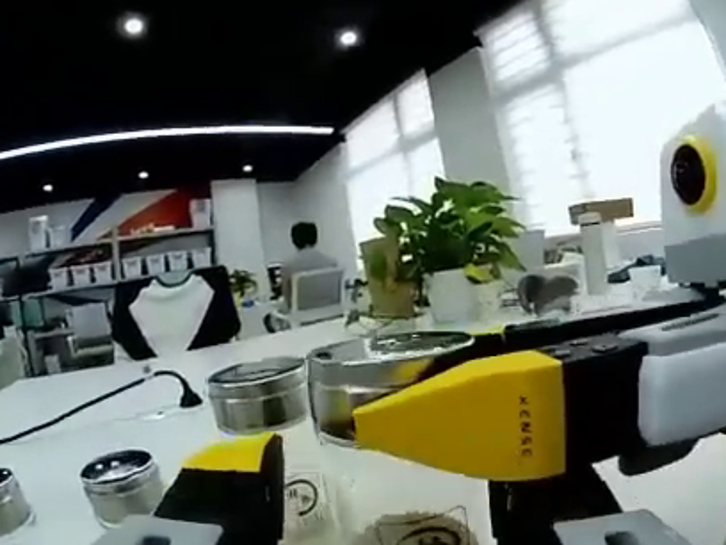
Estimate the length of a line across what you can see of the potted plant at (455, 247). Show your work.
Real size ≈ 32.0 cm
Edge pixels: (398, 276), (513, 219)
Size in the image = √((513 - 398)² + (276 - 219)²) = 128 px
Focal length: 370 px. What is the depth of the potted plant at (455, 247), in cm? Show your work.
Depth = focal length · real size / size in the image = 370 · 32.0 / 128 = 92.5 cm
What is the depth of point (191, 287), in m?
1.131
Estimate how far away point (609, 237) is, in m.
1.465
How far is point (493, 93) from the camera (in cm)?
254.3
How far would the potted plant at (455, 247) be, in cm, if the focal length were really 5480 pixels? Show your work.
Depth = focal length · real size / size in the image = 5480 · 32.0 / 128 = 1370.0 cm
